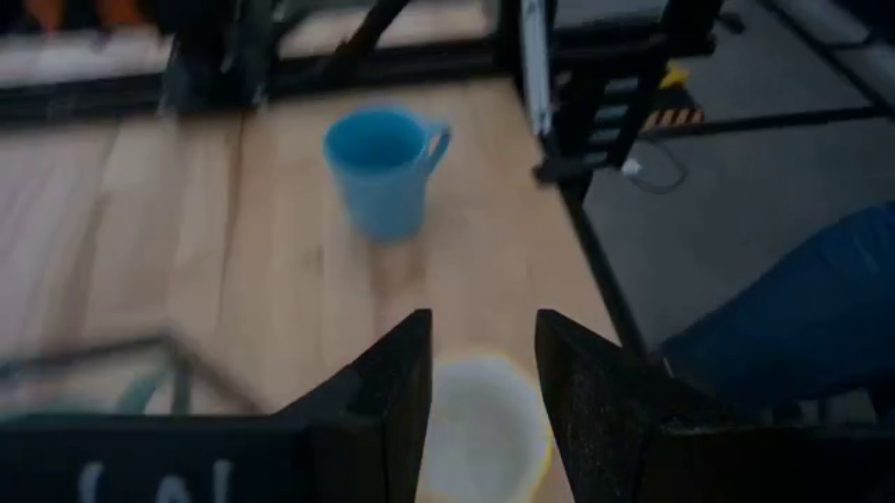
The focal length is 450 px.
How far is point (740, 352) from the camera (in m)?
0.641
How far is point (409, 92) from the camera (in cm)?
57.2
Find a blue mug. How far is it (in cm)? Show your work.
Location: (378, 141)
Edge pixels: (357, 228), (398, 108)
Size in the image = √((398 - 357)² + (228 - 108)²) = 127 px
Real size ≈ 11.6 cm
Distance = focal length × real size / size in the image = 450 × 11.6 / 127 = 41.1 cm
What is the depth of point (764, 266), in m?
1.423
